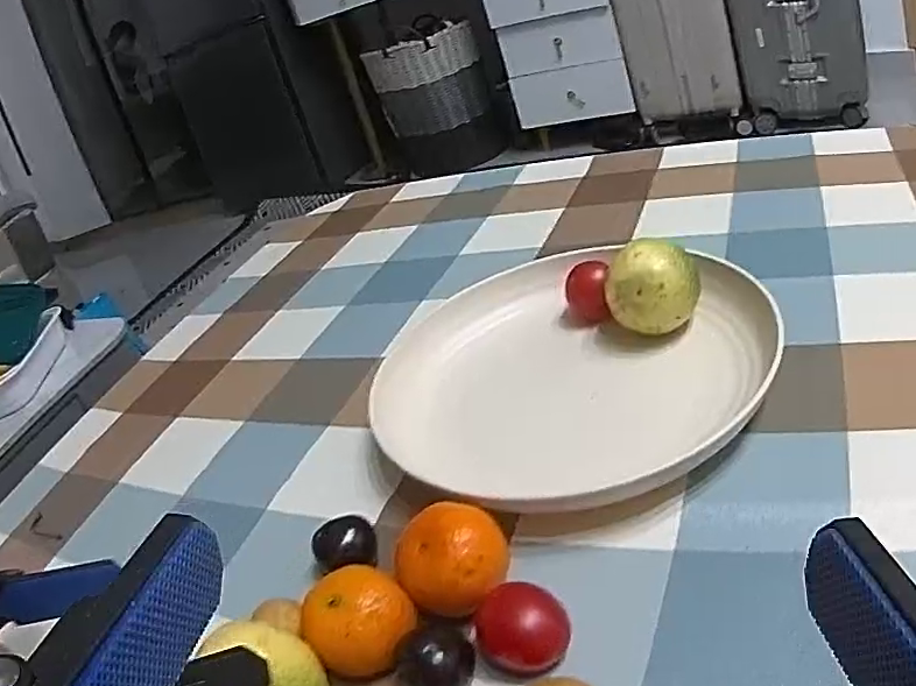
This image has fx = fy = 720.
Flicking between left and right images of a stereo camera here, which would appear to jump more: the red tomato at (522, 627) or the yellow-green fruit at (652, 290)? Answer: the red tomato
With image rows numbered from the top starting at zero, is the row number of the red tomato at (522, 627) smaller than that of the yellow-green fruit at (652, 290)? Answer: no
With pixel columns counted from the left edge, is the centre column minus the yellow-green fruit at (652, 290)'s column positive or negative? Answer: negative
